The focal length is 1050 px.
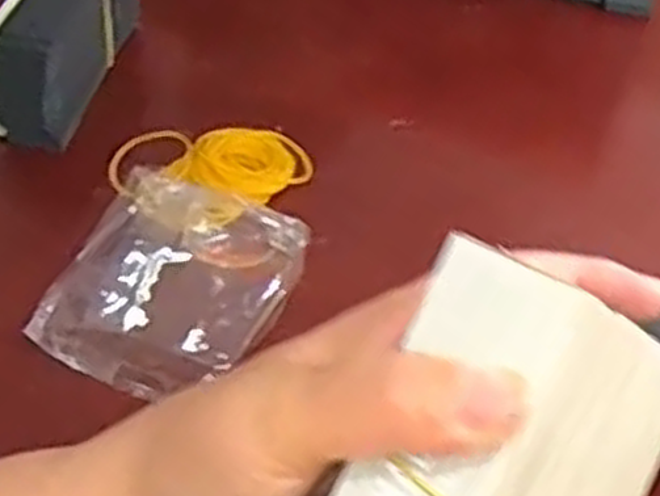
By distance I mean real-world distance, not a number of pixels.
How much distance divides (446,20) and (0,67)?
0.320 meters

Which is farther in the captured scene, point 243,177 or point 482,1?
point 482,1

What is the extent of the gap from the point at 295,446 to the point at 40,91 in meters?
0.346

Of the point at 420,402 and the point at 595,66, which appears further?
the point at 595,66

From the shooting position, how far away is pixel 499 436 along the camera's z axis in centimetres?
21.0

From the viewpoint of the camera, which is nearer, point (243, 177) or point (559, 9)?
point (243, 177)

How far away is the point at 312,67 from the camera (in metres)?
0.696

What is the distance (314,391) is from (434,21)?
525mm

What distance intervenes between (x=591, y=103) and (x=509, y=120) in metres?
0.056

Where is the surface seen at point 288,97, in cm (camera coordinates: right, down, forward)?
(-2.8, -10.0, 69.3)

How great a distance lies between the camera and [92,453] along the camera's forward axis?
26.1 cm

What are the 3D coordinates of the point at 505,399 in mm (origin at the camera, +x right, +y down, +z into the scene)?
(34, 30, 209)

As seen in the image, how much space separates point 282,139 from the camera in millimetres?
577

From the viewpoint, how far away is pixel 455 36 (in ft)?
2.335

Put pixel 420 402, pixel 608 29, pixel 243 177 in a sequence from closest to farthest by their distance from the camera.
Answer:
pixel 420 402 → pixel 243 177 → pixel 608 29

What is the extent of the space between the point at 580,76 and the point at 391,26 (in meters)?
0.132

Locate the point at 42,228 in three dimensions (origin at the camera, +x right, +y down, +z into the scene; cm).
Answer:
(-17.2, -1.2, 62.7)

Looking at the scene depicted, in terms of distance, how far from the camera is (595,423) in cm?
24.6

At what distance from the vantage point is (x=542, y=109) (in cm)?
71.5

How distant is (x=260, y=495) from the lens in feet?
0.775

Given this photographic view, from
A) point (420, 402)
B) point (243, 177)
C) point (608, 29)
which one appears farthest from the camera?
point (608, 29)

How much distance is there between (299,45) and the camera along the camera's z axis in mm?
696
